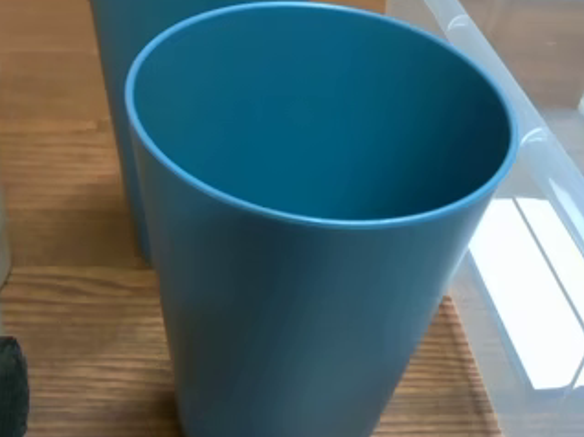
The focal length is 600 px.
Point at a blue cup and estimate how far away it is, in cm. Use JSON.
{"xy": [324, 129], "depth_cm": 19.8}
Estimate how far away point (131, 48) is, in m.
0.211
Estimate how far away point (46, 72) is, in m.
0.422
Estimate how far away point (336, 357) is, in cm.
14.2
